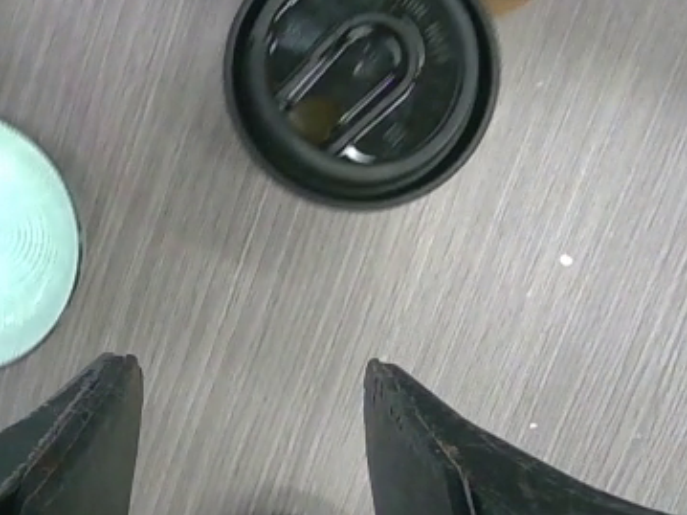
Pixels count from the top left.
whats closer to the camera the spot at pixel column 590, row 424 or the spot at pixel column 435, row 69
A. the spot at pixel column 435, row 69
B. the spot at pixel column 590, row 424
=> A
What is the depth value of the spot at pixel column 532, row 295?
A. 663mm
B. 1204mm
C. 365mm
=> C
The spot at pixel column 322, row 179 is how far from the camera?
A. 129mm
B. 240mm
=> B
Depth estimate for the spot at pixel column 557, row 322, please.
A. 366mm
B. 796mm
=> A
How far back from the lens is the spot at pixel column 366, row 81?
A. 239mm
B. 394mm
C. 1076mm
D. 651mm
=> A
If you stretched a string from the spot at pixel column 366, row 81 straight to the spot at pixel column 590, row 424, how long would it be?
A. 219mm
B. 132mm
=> A
